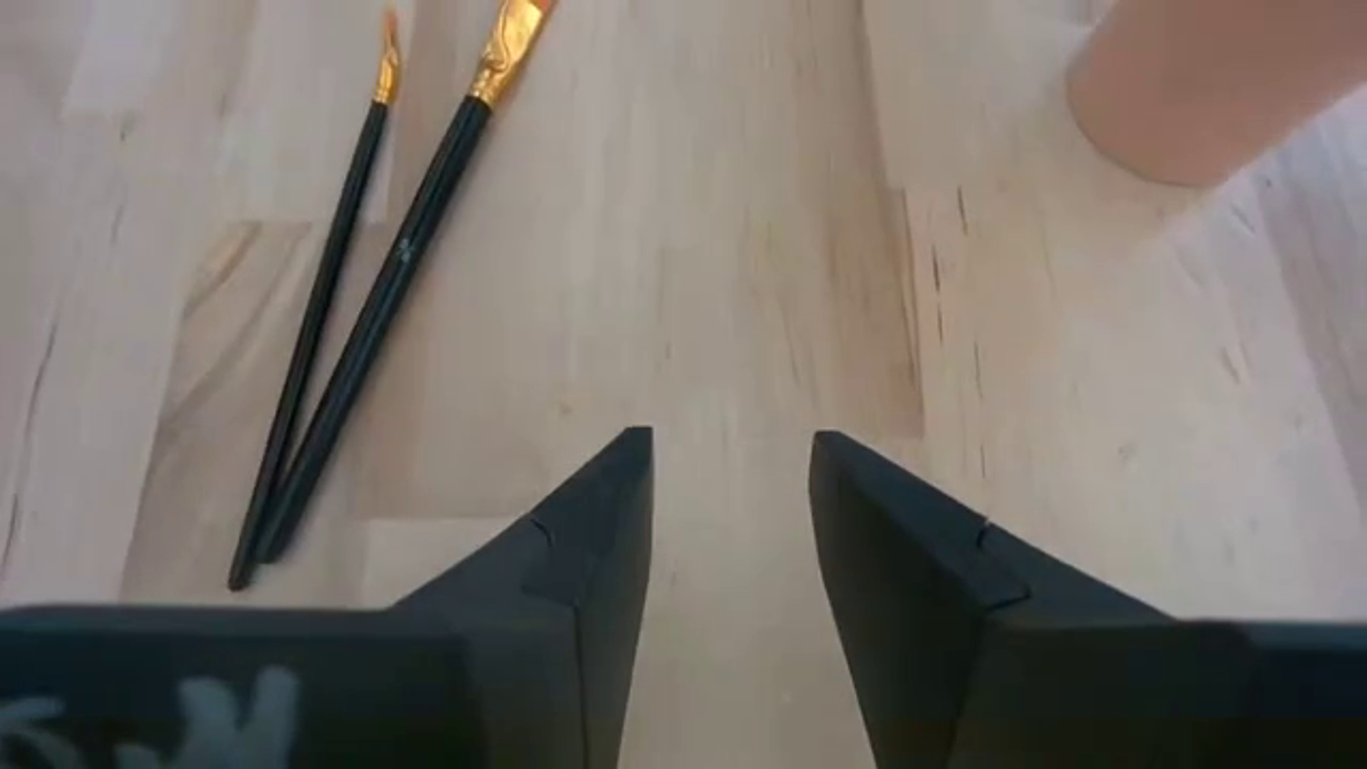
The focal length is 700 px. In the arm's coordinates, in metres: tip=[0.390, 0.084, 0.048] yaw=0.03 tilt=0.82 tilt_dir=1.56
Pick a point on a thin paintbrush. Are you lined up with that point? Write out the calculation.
Thin paintbrush: at (387, 86)
Where the gripper would land if lowered vertically: (715, 573)
Gap right in the image ≈ -0.093 m
Gap up in the image ≈ 0.132 m
Image right, in the arm's axes = (cos(yaw), sin(yaw)) = (cos(0.03), sin(0.03)) = (1.000, 0.030)
Image up, in the arm's axes = (-sin(yaw), cos(yaw)) = (-0.030, 1.000)
Move = gap right * image right + gap up * image up = -0.093 * (1.000, 0.030) + 0.132 * (-0.030, 1.000) = (-0.097, 0.129) m
New position = tip + move = (0.390, 0.084) + (-0.097, 0.129) = (0.293, 0.213) m
Length of the move = sqrt((-0.097)^2 + 0.129^2) = 0.161 m
Lined up (within 0.02 m)? 0.161 >= 0.02, so no
